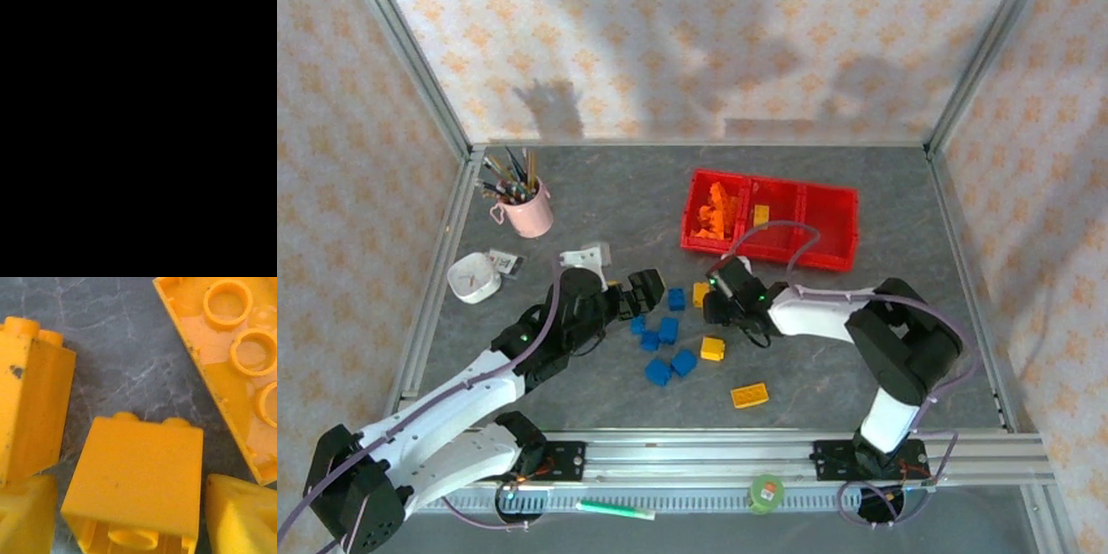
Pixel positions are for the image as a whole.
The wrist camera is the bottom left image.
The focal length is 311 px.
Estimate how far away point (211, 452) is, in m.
0.096
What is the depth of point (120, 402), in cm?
10.3
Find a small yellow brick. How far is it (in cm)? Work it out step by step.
Position in the image: (135, 475)
Endpoints: (70, 482), (200, 496)
Apparent size = sqrt((200 - 70)**2 + (496 - 482)**2) = 131 px
Actual size ~ 3.1 cm
Distance from the camera = focal length * actual size / apparent size = 311 * 3.1 / 131 = 7.4 cm
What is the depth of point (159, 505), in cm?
7.0
